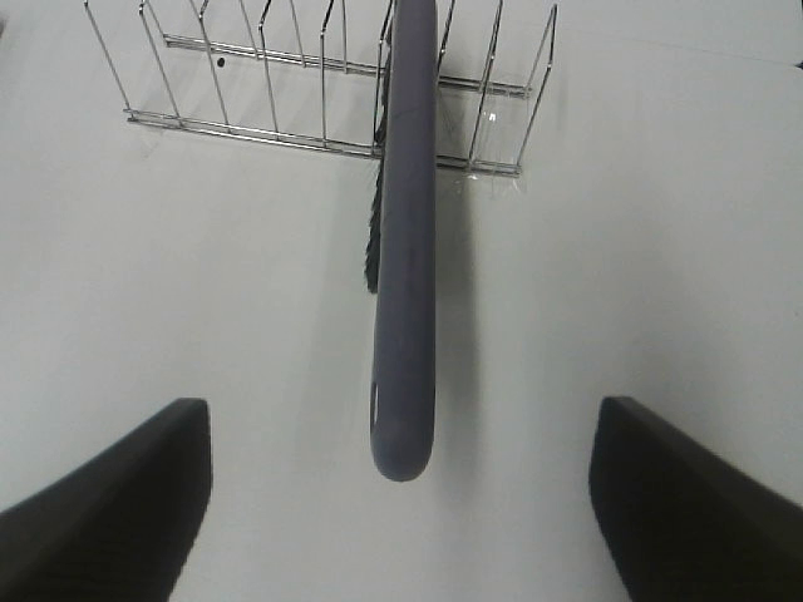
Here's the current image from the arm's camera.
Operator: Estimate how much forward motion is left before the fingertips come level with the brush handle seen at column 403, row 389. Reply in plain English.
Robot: The approach depth from the fingertips to the brush handle seen at column 403, row 389 is about 12.1 centimeters.
